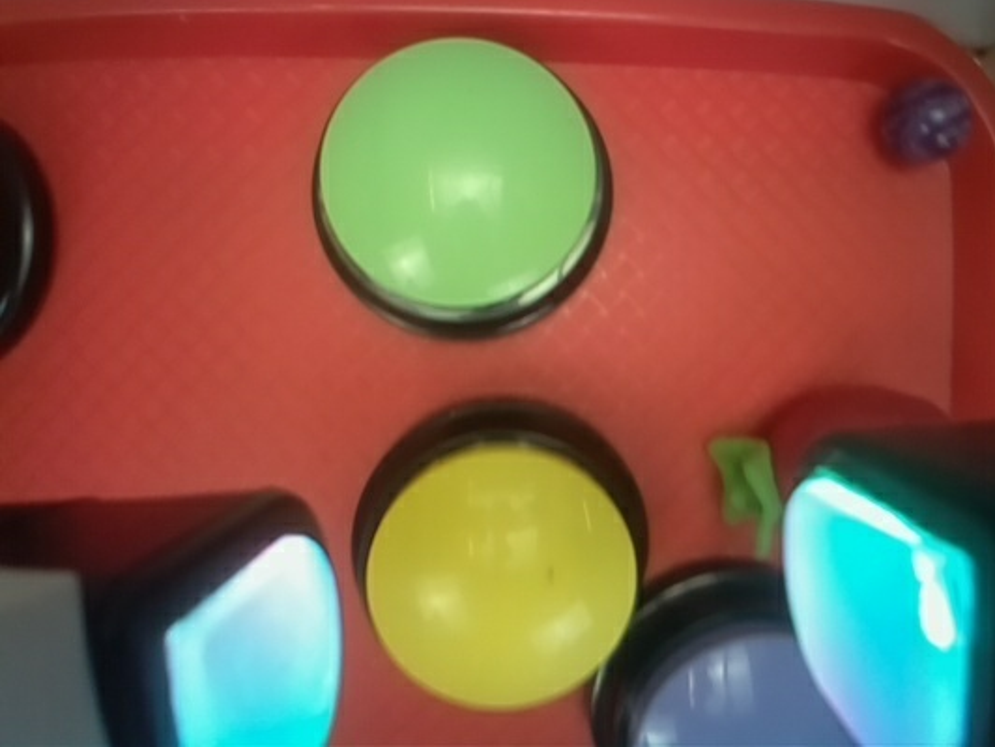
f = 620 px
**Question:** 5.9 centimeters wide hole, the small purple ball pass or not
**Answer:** Yes

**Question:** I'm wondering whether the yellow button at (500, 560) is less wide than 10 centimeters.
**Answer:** Yes

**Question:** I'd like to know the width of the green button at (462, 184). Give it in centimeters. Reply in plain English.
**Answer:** A gripper closing on the green button at (462, 184) needs an opening of about 7.3 centimeters.

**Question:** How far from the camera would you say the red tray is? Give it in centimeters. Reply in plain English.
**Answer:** The camera is separated from the red tray by 18.0 centimeters.

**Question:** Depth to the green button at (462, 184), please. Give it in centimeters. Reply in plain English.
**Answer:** The distance between the lens and the green button at (462, 184) is 15.4 centimeters.

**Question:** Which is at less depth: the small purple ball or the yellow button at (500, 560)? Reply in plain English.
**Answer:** Between the small purple ball and the yellow button at (500, 560), the one more in the foreground is the yellow button.

